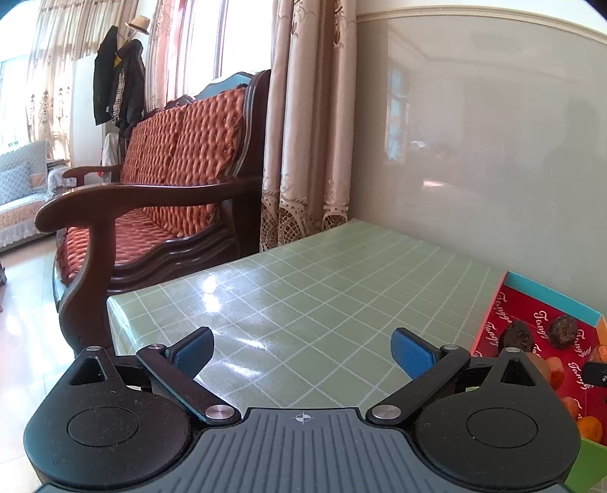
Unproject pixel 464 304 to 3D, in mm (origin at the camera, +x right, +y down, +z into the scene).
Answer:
(210, 55, 324)

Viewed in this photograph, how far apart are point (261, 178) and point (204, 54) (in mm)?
1103

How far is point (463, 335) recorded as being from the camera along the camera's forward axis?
0.881ft

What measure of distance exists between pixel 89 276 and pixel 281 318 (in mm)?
462

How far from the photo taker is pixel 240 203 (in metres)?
0.707

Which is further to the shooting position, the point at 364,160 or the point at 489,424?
the point at 364,160

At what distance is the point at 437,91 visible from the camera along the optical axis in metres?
0.461

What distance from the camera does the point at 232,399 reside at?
0.186 metres

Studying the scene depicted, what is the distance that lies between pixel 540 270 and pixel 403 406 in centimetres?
55.5

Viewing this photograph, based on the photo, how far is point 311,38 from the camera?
476mm

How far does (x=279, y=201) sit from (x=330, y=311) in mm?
404

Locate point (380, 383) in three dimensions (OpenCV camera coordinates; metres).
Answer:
(0.063, 0.099, 0.210)

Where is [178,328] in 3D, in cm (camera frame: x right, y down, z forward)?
(-12.1, 6.5, 25.1)

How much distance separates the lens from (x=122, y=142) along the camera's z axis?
168.4 centimetres

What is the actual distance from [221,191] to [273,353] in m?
0.501

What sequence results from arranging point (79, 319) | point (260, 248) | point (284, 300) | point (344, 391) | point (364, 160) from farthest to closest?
point (260, 248) > point (364, 160) > point (79, 319) > point (284, 300) > point (344, 391)

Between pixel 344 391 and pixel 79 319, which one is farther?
pixel 79 319

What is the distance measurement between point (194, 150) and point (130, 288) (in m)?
0.526

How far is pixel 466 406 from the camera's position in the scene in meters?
0.057

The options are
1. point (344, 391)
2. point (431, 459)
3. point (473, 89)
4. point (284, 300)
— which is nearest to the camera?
point (431, 459)

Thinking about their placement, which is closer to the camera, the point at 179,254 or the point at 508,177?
the point at 508,177

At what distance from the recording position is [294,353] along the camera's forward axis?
23.8 centimetres

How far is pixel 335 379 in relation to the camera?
0.699 ft
